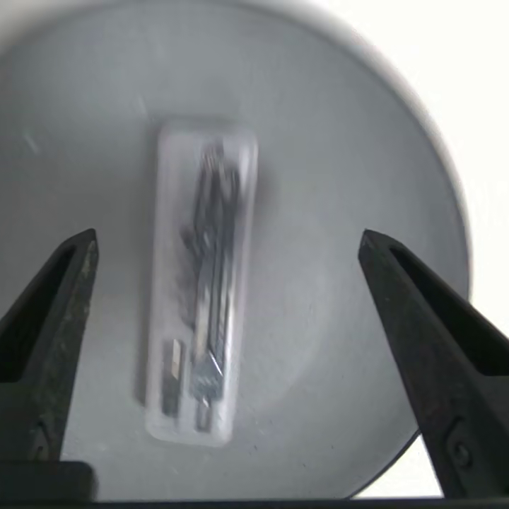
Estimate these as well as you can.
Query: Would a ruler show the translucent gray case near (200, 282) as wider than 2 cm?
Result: Yes
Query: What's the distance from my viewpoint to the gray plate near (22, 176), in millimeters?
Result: 191
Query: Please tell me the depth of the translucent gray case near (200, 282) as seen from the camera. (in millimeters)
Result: 191
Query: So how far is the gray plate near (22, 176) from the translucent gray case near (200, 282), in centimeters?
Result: 8.7
